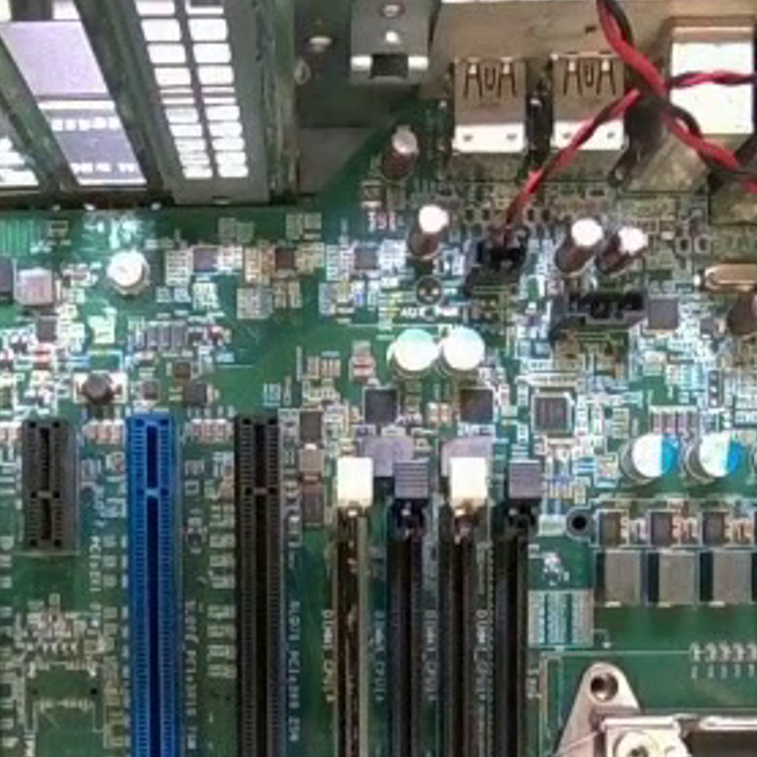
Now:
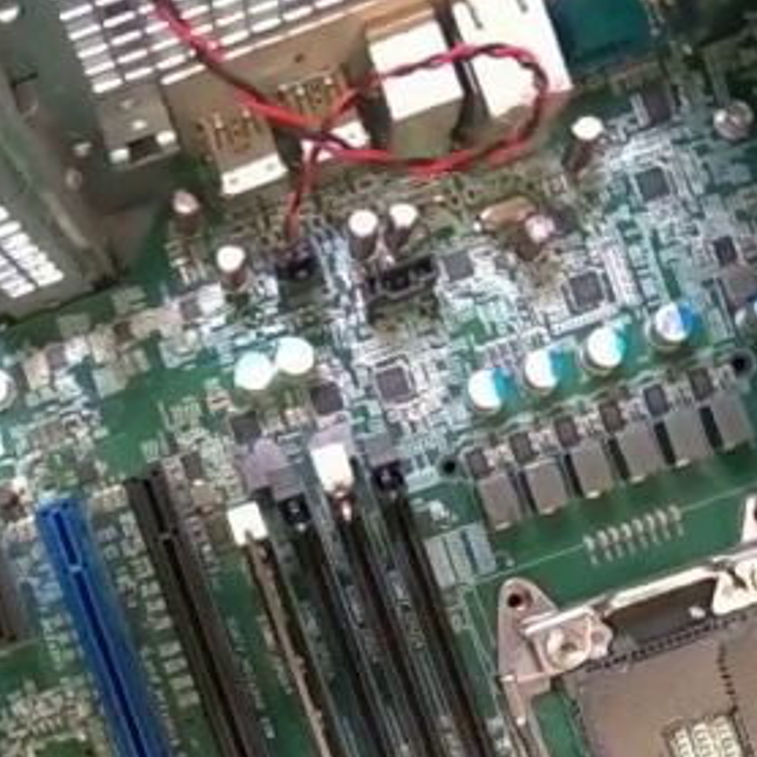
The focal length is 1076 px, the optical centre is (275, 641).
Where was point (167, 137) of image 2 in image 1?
[418, 62]
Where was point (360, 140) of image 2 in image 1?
[617, 143]
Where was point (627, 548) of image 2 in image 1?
[733, 671]
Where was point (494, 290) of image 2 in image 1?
[691, 353]
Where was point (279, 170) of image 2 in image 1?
[519, 143]
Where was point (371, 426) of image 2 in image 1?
[514, 451]
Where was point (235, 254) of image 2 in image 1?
[439, 217]
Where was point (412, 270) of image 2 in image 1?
[616, 302]
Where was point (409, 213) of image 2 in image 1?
[638, 240]
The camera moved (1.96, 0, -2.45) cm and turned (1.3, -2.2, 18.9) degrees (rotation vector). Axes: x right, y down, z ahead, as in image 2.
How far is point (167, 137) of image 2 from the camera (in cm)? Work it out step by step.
Same point in image 1: (418, 62)
Lens distortion: small
Corrected for the turn = (418, 62) rotated by (-1.3, 2.2, -18.9) degrees = (268, 70)
Disparity in x = 268 − 167 = 101 px
Pixels from centre = 268 − 275 = -7 px
Depth = (focal length × move right − pixels from centre × move ahead) ÷ disparity = (1076 × 1.96 − (-7) × (-2.45)) ÷ 101 = (2108.96 − 17.15) ÷ 101 = 2091.81 ÷ 101 = 20.7 cm
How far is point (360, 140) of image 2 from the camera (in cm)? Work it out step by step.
Same point in image 1: (617, 143)
Lens distortion: small
Corrected for the turn = (617, 143) rotated by (-1.3, 2.2, -18.9) degrees = (482, 77)
Disparity in x = 482 − 360 = 122 px
Pixels from centre = 482 − 275 = 207 px
Depth = (focal length × move right − pixels from centre × move ahead) ÷ disparity = (1076 × 1.96 − 207 × (-2.45)) ÷ 122 = (2108.96 − (-507.15)) ÷ 122 = 2616.11 ÷ 122 = 21.4 cm
